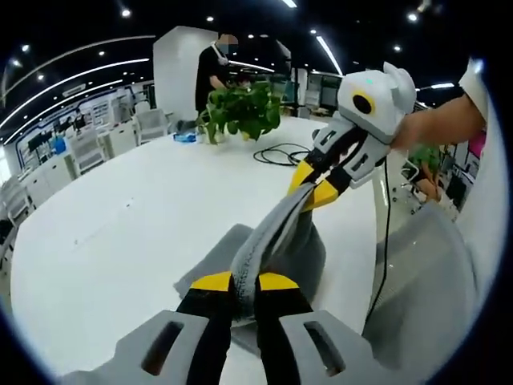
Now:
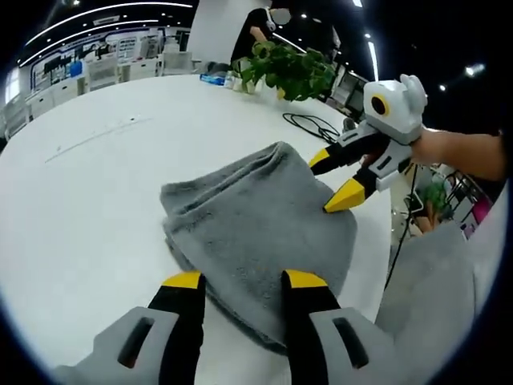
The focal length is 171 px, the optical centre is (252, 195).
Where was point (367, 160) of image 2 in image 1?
moved
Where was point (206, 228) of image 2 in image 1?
hidden
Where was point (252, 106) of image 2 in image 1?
[224, 156]
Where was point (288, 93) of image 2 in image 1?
[251, 134]
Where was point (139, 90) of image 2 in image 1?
[125, 168]
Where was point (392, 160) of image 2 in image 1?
moved
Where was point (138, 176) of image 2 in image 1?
[149, 256]
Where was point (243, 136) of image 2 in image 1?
[220, 196]
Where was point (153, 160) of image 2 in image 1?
[157, 241]
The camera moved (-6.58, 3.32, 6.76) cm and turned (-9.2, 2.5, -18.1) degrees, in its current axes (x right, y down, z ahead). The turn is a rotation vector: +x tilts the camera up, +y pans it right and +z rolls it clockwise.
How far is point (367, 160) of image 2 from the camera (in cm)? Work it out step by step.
In image 1: it moved, so can't triangulate
Estimated depth ≈ 20.2 cm
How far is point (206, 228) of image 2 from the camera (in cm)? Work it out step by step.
In image 1: hidden, so can't triangulate
Estimated depth ≈ 13.7 cm
